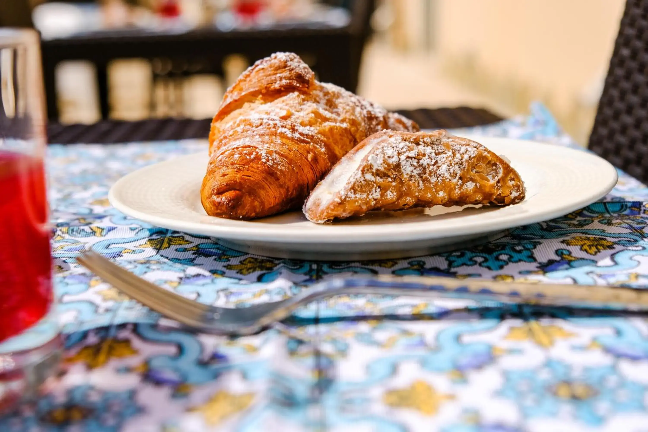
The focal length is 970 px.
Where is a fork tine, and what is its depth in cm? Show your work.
Location: (140, 287)
Edges: (78, 257), (200, 314)
Size in the image = √((200 − 78)² + (314 − 257)²) = 135 px
Physical size ≈ 5.2 cm
Distance = focal length × physical size / size in the image = 970 × 5.2 / 135 = 37.4 cm
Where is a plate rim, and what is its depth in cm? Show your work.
Location: (357, 235)
Edges: (116, 208), (613, 185)
Size in the image = √((613 − 116)² + (208 − 185)²) = 498 px
Physical size ≈ 20.2 cm
Distance = focal length × physical size / size in the image = 970 × 20.2 / 498 = 39.3 cm
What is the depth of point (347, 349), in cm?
34.5
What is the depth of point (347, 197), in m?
0.429
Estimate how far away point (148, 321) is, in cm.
36.7
